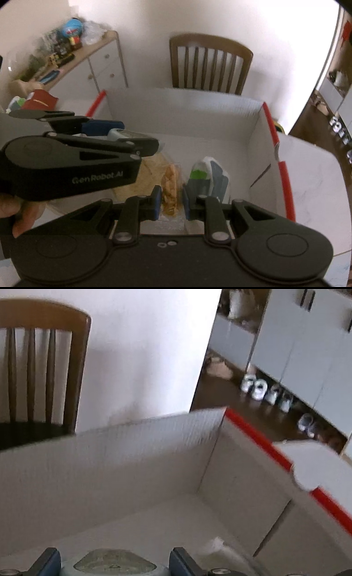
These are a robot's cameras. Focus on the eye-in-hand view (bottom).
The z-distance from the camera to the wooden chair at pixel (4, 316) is 75.2 centimetres.
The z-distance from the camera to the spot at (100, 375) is 106.3 centimetres.
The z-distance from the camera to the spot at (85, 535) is 28.5 centimetres.
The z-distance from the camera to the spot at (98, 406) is 112.2 centimetres.
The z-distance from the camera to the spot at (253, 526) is 31.7 centimetres.
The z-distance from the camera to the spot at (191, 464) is 33.2 centimetres.
